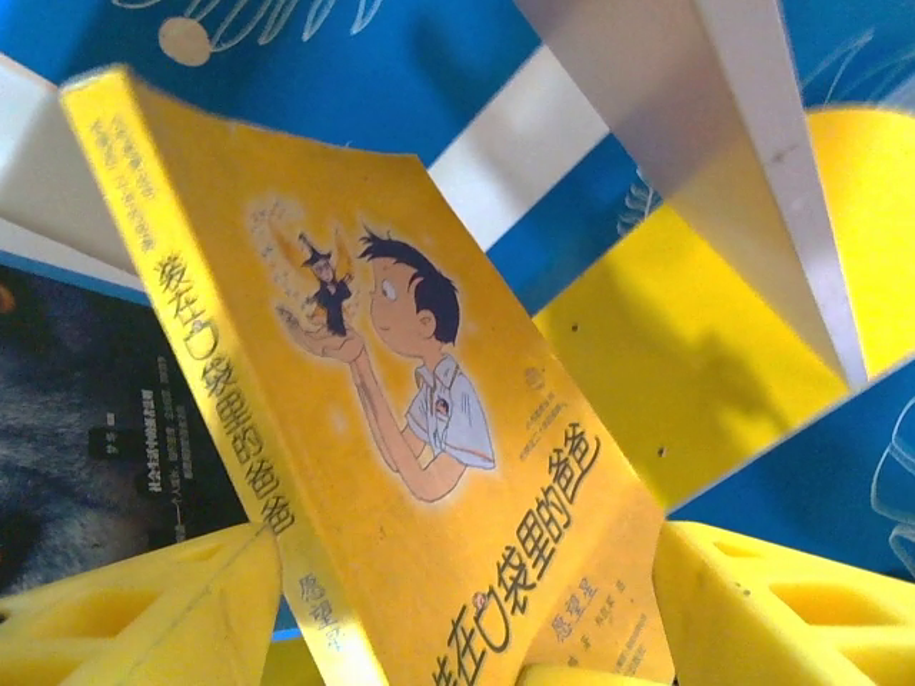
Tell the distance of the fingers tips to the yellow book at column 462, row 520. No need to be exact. 67 mm
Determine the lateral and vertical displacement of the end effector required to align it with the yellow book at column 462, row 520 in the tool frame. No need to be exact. left by 1 mm, then down by 43 mm
